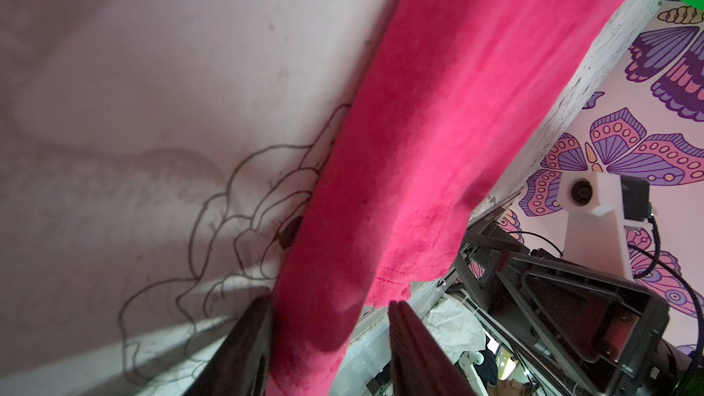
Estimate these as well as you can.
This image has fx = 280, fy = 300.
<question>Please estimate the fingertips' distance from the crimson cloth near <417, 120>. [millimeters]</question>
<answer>68</answer>
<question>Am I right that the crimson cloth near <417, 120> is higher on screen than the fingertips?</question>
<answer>yes</answer>
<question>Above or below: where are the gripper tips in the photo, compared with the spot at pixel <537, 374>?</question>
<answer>above</answer>
